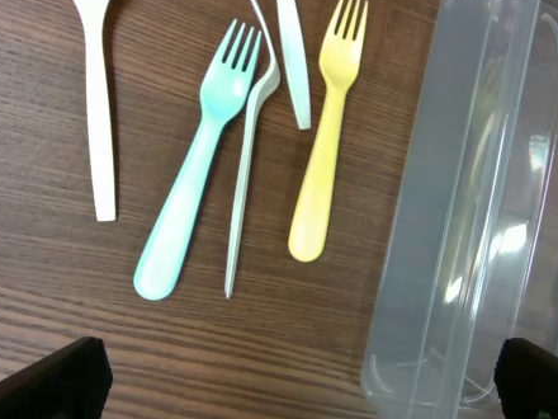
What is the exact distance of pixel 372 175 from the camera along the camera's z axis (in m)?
0.26

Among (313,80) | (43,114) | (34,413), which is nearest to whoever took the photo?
(34,413)

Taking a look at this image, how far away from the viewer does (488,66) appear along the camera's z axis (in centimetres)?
27.5

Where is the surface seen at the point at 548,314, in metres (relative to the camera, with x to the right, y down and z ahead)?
(0.198, 0.077, 0.287)

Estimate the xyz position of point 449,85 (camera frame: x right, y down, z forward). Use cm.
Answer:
(11.5, -8.3, 26.9)

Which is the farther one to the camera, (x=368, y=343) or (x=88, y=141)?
(x=368, y=343)

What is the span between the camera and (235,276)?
0.790 feet

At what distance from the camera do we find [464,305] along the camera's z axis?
17.2 centimetres

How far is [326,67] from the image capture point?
0.25 meters

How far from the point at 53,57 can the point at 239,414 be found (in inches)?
8.71

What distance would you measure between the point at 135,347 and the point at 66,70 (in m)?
0.15

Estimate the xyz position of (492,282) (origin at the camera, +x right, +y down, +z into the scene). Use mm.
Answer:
(149, 51, 277)

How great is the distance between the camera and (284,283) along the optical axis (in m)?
0.25

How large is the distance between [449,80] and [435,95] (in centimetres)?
1.5

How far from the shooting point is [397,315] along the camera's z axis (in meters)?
0.26

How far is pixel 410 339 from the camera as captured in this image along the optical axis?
26.4cm

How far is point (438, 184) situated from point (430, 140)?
30mm

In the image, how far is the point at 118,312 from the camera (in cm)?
22.8

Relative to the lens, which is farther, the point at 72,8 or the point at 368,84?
the point at 368,84

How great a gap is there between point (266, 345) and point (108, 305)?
0.09 m

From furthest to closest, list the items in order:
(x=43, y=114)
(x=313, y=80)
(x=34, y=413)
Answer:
(x=313, y=80)
(x=43, y=114)
(x=34, y=413)

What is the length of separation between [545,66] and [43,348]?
367 millimetres

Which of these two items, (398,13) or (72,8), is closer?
(72,8)
